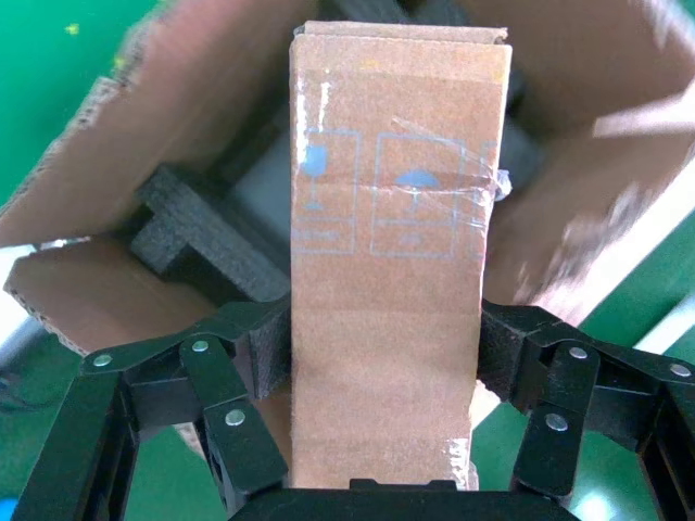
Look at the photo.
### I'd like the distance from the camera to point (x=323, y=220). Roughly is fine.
In camera coordinates, point (x=323, y=220) has a depth of 12 cm.

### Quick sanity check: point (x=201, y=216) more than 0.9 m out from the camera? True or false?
False.

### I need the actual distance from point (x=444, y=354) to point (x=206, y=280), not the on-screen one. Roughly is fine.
Straight-line distance, point (x=444, y=354) to point (x=206, y=280): 40 cm.

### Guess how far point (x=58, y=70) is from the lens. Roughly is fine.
The estimated depth of point (x=58, y=70) from the camera is 46 cm.

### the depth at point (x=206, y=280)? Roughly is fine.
Measured from the camera, point (x=206, y=280) is 49 cm away.

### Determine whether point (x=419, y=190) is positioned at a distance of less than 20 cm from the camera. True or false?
True.

